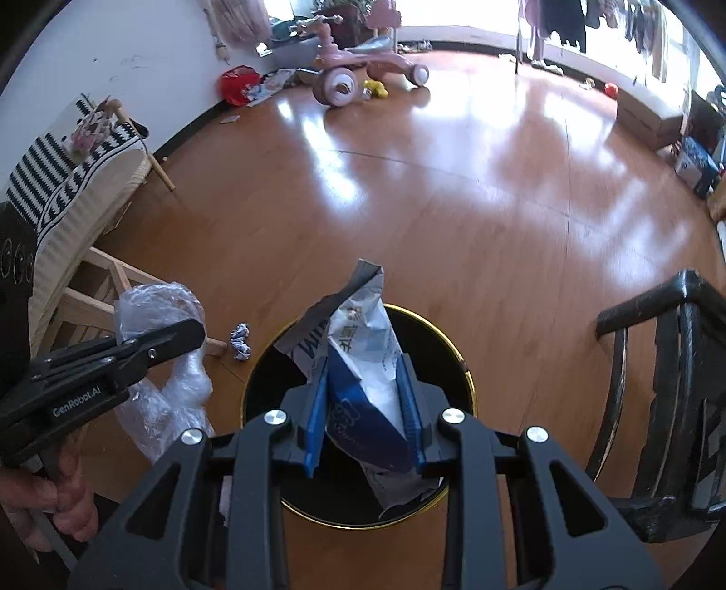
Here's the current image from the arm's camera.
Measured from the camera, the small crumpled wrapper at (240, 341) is 58.5 cm away.
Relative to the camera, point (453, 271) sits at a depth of 60.4 cm.
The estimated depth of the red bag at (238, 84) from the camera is 152.0 cm.
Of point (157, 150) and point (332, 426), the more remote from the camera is point (157, 150).
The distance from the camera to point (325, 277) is 65.1 cm.
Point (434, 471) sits 6.4 cm from the camera.
